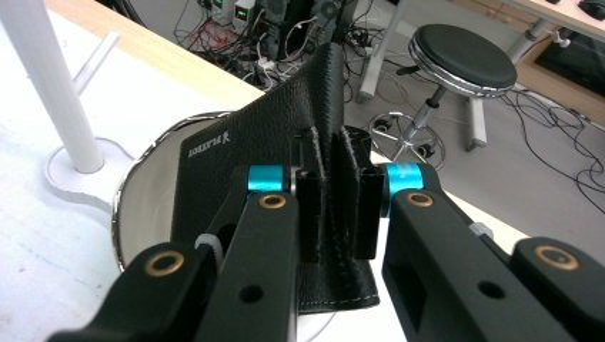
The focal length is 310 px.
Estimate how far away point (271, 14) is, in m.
1.40
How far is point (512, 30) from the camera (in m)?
1.47
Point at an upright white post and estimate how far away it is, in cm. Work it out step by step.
Pixel: (49, 86)
Edges: (36, 91), (70, 77)
Apparent size = sqrt((70 - 36)^2 + (91 - 77)^2) = 37 px
Actual size ≈ 2.1 cm
Distance from the camera = focal length * actual size / apparent size = 310 * 2.1 / 37 = 17.6 cm
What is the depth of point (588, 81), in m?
1.86
